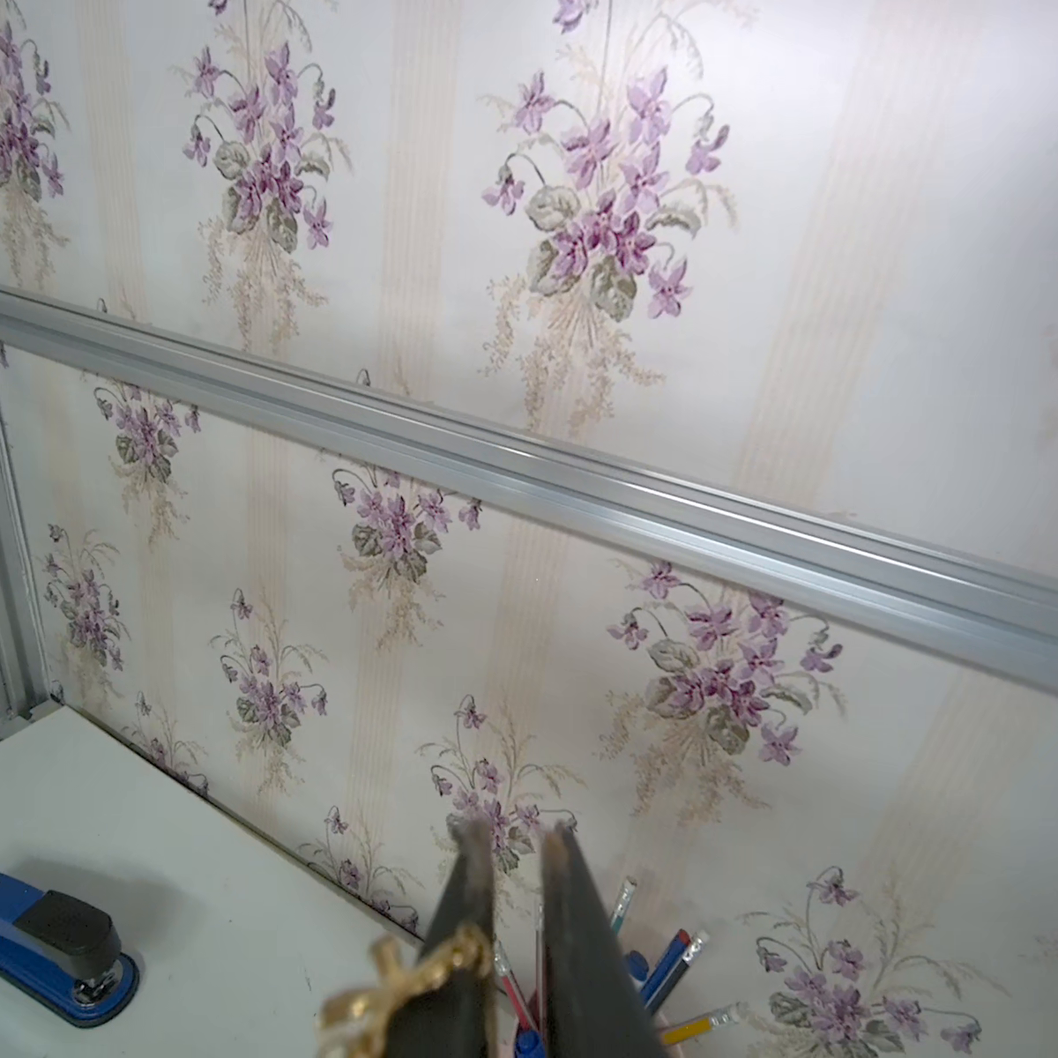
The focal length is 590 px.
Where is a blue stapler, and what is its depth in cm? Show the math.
Position in the image: (35, 935)
Endpoints: (9, 980), (66, 895)
Size in pixels = sqrt((66 - 9)^2 + (980 - 895)^2) = 102 px
Actual size: about 6.5 cm
Distance = focal length * actual size / size in pixels = 590 * 6.5 / 102 = 37.6 cm
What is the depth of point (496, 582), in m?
0.375
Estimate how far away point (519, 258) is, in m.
0.308
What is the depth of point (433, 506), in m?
0.379
